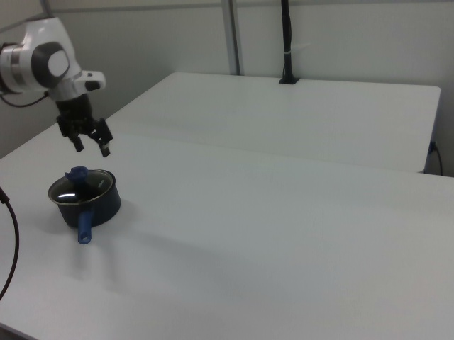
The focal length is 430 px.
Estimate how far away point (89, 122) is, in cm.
103.4
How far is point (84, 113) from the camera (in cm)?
102.2
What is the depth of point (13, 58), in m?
0.85
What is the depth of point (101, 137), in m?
1.04
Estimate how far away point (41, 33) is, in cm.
88.2
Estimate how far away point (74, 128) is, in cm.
106.2
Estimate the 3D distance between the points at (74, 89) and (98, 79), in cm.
5.8
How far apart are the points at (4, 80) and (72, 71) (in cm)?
14.9
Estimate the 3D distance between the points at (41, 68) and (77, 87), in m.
0.13
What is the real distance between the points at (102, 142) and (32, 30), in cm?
29.3
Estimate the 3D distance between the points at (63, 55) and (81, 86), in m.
0.09
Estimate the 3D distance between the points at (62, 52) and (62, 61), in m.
0.02
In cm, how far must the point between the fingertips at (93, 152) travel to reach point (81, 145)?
4.5
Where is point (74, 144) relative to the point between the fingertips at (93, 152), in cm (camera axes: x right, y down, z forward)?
-4.8, -2.0, 0.0
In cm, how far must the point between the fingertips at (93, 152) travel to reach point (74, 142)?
5.3
